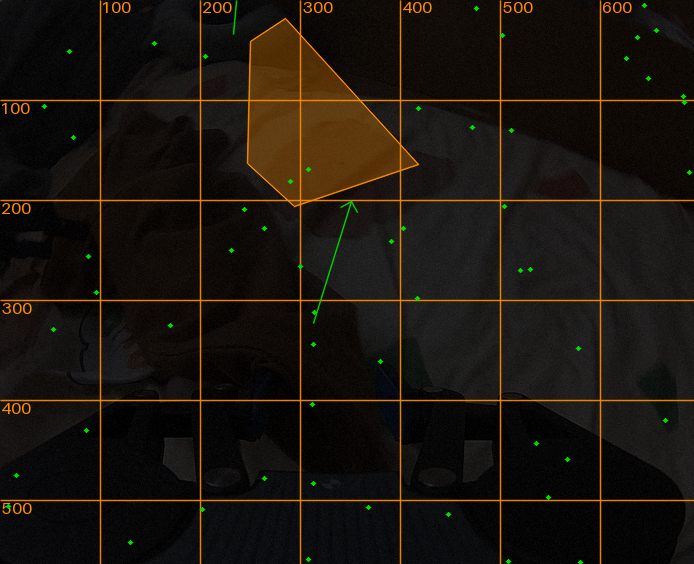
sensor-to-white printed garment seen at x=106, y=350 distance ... 10.3 inches
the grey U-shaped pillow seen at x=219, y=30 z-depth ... 20.9 inches
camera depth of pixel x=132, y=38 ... 21.0 inches
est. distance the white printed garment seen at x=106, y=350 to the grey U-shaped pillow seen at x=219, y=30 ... 23.3 inches
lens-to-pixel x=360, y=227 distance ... 13.0 inches
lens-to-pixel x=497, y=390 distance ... 8.8 inches
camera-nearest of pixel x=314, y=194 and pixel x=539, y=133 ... pixel x=314, y=194
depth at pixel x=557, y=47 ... 13.8 inches
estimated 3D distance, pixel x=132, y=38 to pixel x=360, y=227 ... 26.5 inches
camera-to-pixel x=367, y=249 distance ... 12.3 inches
